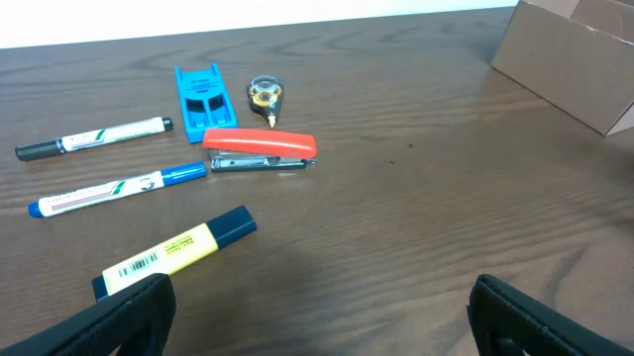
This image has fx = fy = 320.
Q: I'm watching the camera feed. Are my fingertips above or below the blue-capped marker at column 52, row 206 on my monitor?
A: below
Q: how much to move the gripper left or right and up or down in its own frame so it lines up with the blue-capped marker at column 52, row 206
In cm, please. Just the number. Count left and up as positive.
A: [21.8, -6.3]
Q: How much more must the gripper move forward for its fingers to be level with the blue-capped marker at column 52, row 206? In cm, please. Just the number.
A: 15.2
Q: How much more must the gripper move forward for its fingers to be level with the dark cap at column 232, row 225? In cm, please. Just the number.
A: 13.9
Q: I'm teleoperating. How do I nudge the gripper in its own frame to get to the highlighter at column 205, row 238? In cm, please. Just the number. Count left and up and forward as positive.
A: [8.5, -7.6, 12.6]
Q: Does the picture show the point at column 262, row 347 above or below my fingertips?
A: below
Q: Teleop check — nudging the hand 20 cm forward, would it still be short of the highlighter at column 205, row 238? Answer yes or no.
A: no
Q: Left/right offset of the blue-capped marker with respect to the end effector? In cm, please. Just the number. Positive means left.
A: 21.8
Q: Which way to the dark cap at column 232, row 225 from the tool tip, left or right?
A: left
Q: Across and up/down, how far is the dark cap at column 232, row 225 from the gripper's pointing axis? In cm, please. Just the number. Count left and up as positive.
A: [6.8, -7.2]
